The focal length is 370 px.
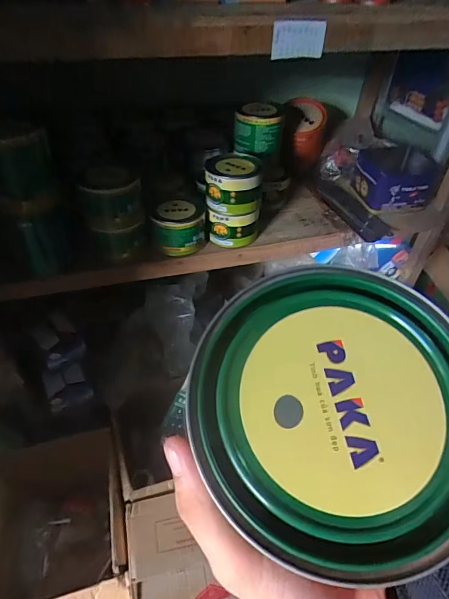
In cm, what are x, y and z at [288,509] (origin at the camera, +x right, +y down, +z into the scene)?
(2.0, 6.4, 11.4)

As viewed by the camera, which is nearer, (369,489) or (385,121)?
(369,489)

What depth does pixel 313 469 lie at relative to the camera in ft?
0.393

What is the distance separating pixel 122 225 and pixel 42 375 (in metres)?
0.408

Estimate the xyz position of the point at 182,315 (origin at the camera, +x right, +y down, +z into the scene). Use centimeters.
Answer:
(-9.1, 3.5, 80.6)

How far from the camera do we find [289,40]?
50.3 cm

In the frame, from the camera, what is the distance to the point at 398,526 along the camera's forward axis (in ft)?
0.369

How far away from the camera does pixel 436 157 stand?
875 mm

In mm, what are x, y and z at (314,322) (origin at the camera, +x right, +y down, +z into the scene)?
(34, 9, 142)

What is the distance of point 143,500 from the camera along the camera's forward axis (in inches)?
27.65

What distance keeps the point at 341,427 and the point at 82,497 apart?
3.040 feet

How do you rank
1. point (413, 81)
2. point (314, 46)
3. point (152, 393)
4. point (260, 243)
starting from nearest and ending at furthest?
point (314, 46) → point (260, 243) → point (152, 393) → point (413, 81)

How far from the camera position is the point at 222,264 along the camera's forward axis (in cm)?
72.8

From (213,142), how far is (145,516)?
2.711ft

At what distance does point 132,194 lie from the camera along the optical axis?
59.9cm

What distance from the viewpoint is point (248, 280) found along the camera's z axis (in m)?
1.119

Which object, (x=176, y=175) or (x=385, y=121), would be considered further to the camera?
(x=385, y=121)

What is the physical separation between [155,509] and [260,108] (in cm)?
82.1

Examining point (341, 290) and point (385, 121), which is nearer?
point (341, 290)

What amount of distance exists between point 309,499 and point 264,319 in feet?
0.203

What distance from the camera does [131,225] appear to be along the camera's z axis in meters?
0.629

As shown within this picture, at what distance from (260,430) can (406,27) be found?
65.4 cm

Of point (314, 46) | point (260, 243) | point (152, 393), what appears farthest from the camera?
point (152, 393)
